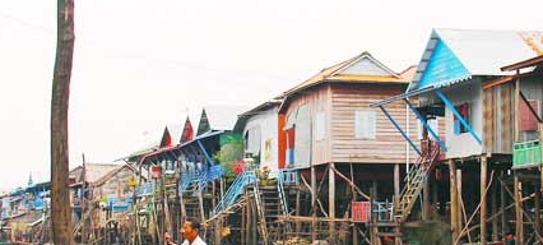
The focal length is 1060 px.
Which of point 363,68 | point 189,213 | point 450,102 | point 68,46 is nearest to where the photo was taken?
point 68,46

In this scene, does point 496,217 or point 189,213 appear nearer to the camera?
point 496,217

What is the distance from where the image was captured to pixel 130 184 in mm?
56435

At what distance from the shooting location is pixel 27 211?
70.8 meters

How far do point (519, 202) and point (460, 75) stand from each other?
3668 millimetres

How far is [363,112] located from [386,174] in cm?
312

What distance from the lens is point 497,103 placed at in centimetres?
2633

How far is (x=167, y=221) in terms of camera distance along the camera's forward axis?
45804 millimetres

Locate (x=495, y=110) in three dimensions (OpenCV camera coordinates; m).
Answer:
(5.64, -0.31, 26.51)

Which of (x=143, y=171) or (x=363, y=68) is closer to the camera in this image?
(x=363, y=68)

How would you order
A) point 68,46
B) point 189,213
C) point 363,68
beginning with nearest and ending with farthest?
point 68,46 → point 363,68 → point 189,213

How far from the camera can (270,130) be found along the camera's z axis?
40516mm

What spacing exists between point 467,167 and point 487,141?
12.8 ft

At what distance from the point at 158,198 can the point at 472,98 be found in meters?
24.0

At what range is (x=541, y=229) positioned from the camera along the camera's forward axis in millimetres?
28300

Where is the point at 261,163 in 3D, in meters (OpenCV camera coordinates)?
(-0.36, 1.60, 40.97)

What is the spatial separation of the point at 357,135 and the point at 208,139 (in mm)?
14275

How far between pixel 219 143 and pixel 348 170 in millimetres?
12503

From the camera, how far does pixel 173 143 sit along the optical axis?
51639 mm

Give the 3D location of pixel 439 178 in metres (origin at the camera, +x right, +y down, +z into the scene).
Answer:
(5.17, 1.71, 32.44)

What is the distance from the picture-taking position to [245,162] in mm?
40163

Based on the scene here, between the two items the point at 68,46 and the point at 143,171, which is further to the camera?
the point at 143,171

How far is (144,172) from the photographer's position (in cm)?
6538
